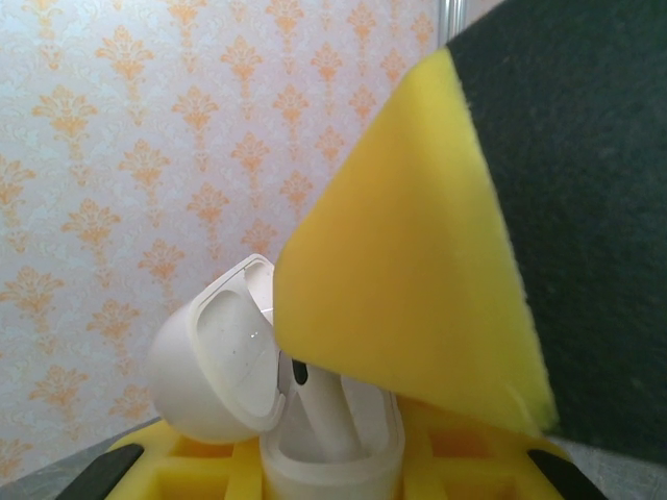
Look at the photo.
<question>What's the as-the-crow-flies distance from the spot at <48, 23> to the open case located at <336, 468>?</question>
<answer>52.4 centimeters.</answer>
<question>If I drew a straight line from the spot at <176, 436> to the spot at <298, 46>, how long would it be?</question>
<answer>61.5 centimeters.</answer>
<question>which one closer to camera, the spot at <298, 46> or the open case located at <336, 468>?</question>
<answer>The open case located at <336, 468>.</answer>
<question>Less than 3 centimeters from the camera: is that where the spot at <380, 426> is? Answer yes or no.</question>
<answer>No.</answer>
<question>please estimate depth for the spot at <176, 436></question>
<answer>6.3 centimeters.</answer>
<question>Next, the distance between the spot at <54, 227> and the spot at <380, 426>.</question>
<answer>50.4 centimeters.</answer>
